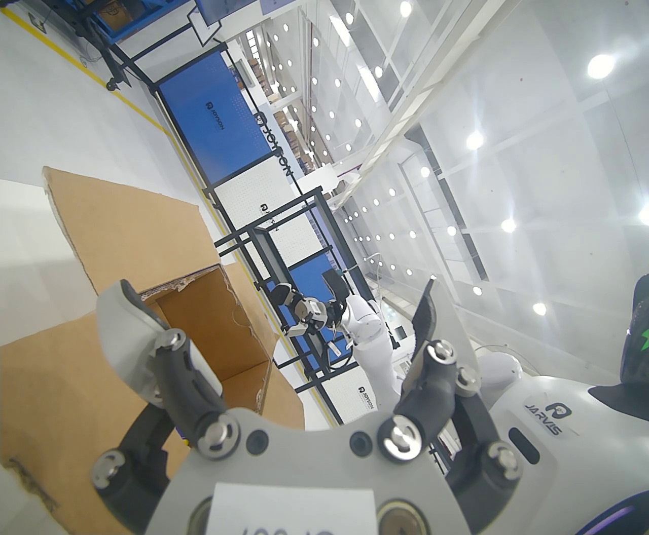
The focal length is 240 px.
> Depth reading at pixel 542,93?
Pixel 542,93 has a depth from the camera of 327 cm.
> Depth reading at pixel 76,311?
Pixel 76,311 has a depth from the camera of 32 cm.
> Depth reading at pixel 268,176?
Pixel 268,176 has a depth from the camera of 307 cm.
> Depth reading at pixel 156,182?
Pixel 156,182 has a depth from the camera of 212 cm.
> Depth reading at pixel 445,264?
Pixel 445,264 has a depth from the camera of 595 cm.
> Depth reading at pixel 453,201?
Pixel 453,201 has a depth from the camera of 521 cm.
